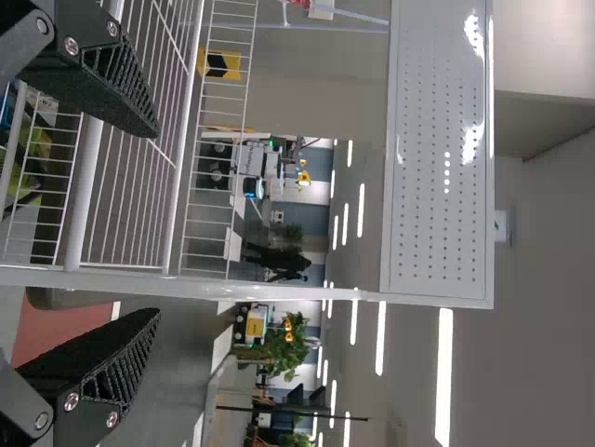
When the point at [549, 386] and the point at [456, 116] are compared by distance to the camera, the closer is the point at [456, 116].
When the point at [469, 252] and the point at [567, 48] are compared by distance to the camera, the closer is the point at [469, 252].
When the point at [418, 16] and the point at [495, 316] are compared by distance to the camera, the closer is the point at [418, 16].
When the perforated panel located at [442, 149] and the point at [213, 365] are compared by distance to the camera, the closer is the perforated panel located at [442, 149].
The point at [469, 252] and the perforated panel located at [442, 149] are 0.6 ft apart.
The distance of the point at [495, 316] from the point at [567, 48] is about 6.0 ft.
A string stretched from the point at [456, 116] to the point at [213, 365] would measure 20.8 ft.
The segment joining the point at [418, 16] and the point at [549, 386] has a length of 7.8 ft.
